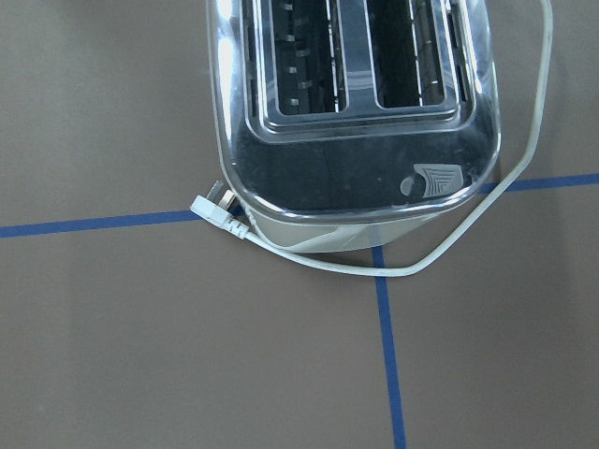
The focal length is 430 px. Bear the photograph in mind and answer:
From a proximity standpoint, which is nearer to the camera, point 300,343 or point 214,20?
point 214,20

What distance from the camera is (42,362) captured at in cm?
38.3

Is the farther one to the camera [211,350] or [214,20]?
[211,350]

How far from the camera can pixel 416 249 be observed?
0.404 meters

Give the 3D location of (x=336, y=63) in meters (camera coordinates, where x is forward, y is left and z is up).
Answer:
(0.250, -0.021, 0.094)

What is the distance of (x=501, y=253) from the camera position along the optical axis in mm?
405

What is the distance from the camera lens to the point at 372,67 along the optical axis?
0.766 feet

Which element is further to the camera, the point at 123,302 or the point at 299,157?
the point at 123,302

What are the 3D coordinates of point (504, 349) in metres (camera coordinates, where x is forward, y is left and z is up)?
(0.391, -0.184, -0.111)

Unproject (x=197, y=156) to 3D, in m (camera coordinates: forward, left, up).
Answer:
(0.415, 0.097, 0.067)

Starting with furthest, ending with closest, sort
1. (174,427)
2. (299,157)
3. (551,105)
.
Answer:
1. (551,105)
2. (174,427)
3. (299,157)

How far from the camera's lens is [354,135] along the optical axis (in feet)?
0.744

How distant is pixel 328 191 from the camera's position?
222mm

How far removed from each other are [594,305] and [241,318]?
12.79 inches

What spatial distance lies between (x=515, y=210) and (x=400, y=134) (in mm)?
241

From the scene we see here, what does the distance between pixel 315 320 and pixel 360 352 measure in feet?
0.160

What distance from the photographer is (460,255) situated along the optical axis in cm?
40.4

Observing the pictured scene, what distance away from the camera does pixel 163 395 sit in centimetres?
38.0

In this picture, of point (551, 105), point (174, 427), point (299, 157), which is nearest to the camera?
point (299, 157)

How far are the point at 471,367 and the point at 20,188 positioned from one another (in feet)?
1.466

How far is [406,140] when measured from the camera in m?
0.227

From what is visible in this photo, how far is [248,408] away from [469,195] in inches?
10.57

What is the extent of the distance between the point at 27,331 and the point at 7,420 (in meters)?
0.077
